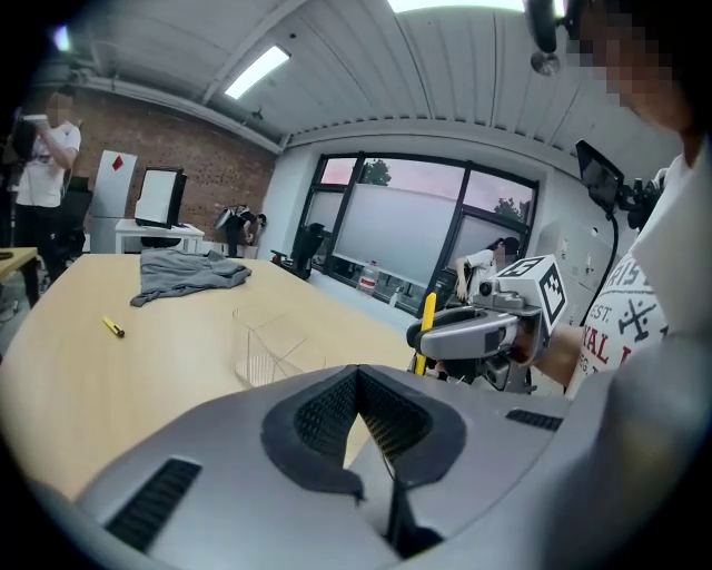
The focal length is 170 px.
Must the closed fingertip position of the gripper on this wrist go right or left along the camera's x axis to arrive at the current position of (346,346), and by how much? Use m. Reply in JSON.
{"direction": "left", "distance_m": 0.037}

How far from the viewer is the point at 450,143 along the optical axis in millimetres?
1561

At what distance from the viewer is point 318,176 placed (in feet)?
9.612

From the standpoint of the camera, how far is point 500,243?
1213 mm

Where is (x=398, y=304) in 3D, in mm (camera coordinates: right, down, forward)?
(592, 277, 2346)

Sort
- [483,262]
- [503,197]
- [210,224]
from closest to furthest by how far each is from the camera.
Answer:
[483,262] < [503,197] < [210,224]

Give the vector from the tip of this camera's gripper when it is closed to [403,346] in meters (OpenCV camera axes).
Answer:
(0.147, 0.154, 0.427)

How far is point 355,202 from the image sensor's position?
2.631 metres

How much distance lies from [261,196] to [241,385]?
13.796 ft

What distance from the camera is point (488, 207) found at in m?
1.729

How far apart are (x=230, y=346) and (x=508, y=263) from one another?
5.852 feet

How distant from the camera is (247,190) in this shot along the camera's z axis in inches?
115.39

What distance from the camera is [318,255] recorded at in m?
3.053

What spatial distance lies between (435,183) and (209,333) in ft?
8.876

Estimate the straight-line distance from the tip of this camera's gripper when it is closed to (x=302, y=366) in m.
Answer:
0.267

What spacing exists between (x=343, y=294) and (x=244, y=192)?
9.957ft

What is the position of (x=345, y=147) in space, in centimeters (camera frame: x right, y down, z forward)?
(-20.4, -238.7, 243.4)

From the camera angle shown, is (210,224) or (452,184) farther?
(210,224)

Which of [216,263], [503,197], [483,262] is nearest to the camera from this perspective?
[216,263]

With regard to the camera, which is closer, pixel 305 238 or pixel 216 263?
pixel 216 263

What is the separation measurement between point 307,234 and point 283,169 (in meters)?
2.152

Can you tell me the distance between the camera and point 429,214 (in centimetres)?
207.8

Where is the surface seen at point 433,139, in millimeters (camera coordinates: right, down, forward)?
(974, -1865, 1647)

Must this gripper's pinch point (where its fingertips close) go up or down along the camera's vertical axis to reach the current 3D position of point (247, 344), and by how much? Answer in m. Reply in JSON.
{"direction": "down", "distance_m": 0.036}

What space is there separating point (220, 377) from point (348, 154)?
3496 millimetres

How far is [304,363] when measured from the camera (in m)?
0.331

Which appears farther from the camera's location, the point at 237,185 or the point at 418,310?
the point at 237,185
